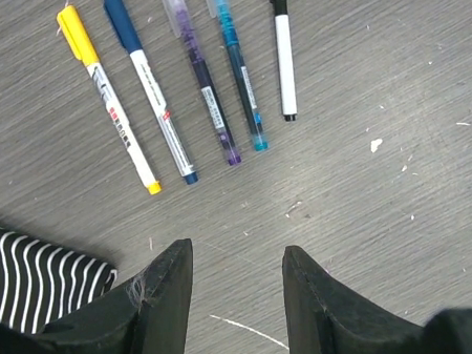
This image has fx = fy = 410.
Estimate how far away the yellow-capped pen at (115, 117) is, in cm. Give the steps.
Real size ≈ 13.8 cm
Endpoints: (64, 9), (151, 193)
Size in the image = √((151 - 64)² + (193 - 9)²) = 204 px
Distance = focal length × real size / size in the image = 410 × 13.8 / 204 = 27.7 cm
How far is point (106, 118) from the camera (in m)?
0.30
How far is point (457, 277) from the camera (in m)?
0.32
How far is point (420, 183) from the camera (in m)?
0.31
